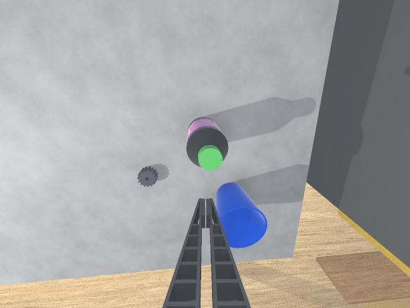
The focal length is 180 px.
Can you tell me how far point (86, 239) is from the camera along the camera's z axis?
16.58 inches

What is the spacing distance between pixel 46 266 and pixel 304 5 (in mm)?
761

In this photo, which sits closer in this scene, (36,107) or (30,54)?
(30,54)

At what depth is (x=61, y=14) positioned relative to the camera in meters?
0.273

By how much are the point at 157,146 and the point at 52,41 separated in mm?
230

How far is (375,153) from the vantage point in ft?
1.748

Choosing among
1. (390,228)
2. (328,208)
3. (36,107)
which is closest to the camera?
(36,107)

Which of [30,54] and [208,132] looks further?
[30,54]

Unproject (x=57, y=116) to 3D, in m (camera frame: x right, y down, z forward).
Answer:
(-0.262, -0.067, 0.322)

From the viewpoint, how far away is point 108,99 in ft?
1.047

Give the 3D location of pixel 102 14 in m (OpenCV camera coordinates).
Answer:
(-0.156, -0.212, 0.276)

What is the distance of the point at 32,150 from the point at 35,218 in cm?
16.0

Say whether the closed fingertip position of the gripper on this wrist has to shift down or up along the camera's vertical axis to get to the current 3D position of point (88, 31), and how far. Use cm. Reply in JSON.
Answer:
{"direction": "up", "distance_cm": 23.2}

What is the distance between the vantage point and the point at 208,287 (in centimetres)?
167.8

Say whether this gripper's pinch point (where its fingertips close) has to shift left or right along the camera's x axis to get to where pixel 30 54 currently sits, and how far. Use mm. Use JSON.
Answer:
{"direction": "left", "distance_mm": 278}

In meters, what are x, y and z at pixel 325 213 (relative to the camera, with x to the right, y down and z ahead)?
(0.978, 0.480, 1.470)

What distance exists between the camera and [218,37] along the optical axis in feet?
0.979

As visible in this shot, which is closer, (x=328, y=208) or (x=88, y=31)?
(x=88, y=31)

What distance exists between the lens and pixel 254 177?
1.302 feet

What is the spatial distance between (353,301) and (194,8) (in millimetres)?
1962

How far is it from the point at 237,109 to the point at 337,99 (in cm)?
53.7

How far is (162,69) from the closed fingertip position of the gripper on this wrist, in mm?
255

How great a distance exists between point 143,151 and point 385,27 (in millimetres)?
701

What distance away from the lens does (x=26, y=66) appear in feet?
0.960

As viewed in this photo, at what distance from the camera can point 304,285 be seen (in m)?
1.769

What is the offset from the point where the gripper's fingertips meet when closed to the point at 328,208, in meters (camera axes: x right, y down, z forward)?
(0.988, 0.398, 1.308)

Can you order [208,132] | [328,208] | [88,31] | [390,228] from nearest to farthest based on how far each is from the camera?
1. [208,132]
2. [88,31]
3. [390,228]
4. [328,208]
